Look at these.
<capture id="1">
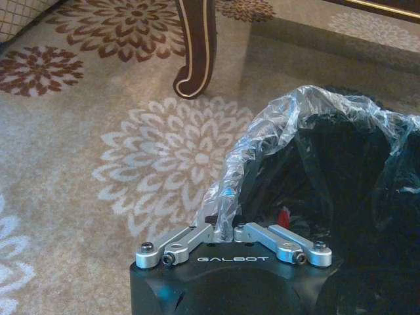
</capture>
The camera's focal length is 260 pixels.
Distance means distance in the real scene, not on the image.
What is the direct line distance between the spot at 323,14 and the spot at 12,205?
I get 54.6 in.
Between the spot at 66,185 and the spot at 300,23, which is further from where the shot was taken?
The spot at 300,23 is further.
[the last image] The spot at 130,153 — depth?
The depth is 22.7 in.
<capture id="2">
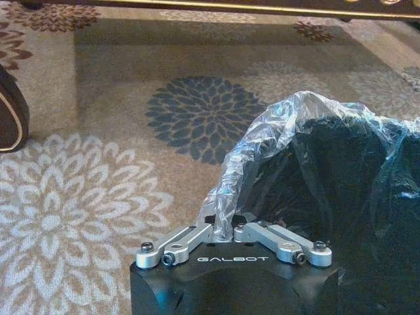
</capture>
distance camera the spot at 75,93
Approximately 27.9 in.
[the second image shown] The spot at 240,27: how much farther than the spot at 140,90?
By about 15.7 in.
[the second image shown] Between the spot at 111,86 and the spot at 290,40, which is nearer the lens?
The spot at 111,86, I think.
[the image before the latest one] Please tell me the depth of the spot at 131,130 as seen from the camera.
Its depth is about 24.3 in.
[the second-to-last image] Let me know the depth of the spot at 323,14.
It's 47.4 in away.
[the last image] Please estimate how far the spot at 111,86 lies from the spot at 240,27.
Somewhere around 27.7 in.
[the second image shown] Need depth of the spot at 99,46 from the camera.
It's about 34.5 in away.
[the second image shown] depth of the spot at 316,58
The depth is 43.6 in.
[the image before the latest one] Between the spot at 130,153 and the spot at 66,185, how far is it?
Just about 5.6 in.
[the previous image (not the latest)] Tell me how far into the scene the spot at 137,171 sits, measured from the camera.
I'd say 21.8 in.
